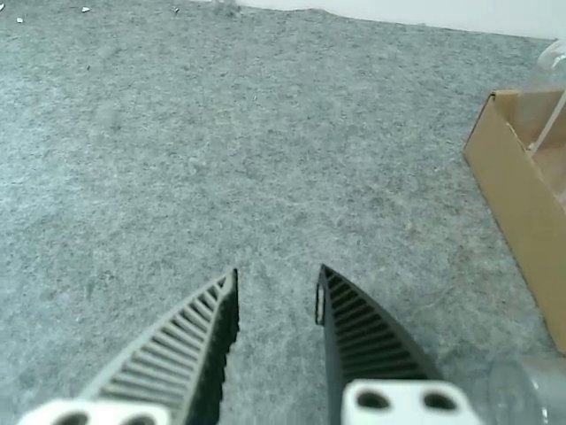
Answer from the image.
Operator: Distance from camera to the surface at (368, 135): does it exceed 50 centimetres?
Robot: No.
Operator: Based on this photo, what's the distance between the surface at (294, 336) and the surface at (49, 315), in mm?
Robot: Looks like 128 millimetres.
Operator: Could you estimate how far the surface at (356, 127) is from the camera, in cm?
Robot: The camera is 28.1 centimetres from the surface at (356, 127).
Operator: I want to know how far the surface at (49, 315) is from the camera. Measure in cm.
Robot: Roughly 20.9 centimetres from the viewpoint.
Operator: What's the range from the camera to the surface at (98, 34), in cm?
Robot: Approximately 36.1 centimetres.
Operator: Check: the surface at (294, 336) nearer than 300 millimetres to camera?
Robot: Yes.
